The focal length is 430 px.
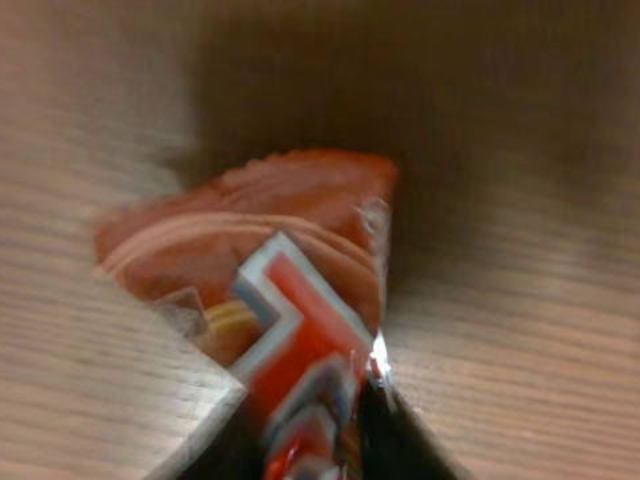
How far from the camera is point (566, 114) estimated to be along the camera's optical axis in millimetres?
87

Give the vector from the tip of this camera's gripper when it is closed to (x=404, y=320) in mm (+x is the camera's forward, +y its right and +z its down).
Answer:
(10, 24, -14)

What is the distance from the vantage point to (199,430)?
11.8cm

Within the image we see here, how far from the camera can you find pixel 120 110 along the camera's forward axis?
8.5 cm

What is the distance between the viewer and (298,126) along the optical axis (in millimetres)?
87

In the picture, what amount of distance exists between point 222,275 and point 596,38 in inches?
3.20

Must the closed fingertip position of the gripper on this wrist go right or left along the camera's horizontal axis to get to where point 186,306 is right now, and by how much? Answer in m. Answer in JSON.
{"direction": "left", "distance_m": 0.019}

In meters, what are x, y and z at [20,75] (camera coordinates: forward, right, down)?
(0.082, -0.058, -0.032)

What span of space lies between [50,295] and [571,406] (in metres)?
0.136

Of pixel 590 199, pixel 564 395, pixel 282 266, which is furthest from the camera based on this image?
pixel 564 395

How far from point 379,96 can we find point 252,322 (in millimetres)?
49

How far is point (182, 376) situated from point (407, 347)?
0.190 ft

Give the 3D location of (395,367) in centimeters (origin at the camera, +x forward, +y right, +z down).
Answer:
(11.0, 1.9, 3.2)

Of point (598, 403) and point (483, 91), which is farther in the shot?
point (598, 403)

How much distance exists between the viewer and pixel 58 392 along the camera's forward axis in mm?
112

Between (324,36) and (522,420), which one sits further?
(522,420)

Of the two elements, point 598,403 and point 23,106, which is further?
point 598,403

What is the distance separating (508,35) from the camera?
0.266ft

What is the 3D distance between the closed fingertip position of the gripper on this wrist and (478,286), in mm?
47

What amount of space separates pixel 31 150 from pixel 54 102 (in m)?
0.012

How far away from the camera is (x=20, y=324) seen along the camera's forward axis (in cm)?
10.4

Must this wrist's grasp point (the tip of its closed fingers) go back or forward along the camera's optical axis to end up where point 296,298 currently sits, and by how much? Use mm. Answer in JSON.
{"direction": "back", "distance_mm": 27}

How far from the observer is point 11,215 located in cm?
9.3

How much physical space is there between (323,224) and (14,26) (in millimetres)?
70

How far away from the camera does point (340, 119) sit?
0.284ft

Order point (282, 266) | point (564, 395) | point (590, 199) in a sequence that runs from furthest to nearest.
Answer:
point (564, 395) → point (590, 199) → point (282, 266)

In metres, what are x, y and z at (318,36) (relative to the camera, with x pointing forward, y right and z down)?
(0.081, 0.000, -0.038)
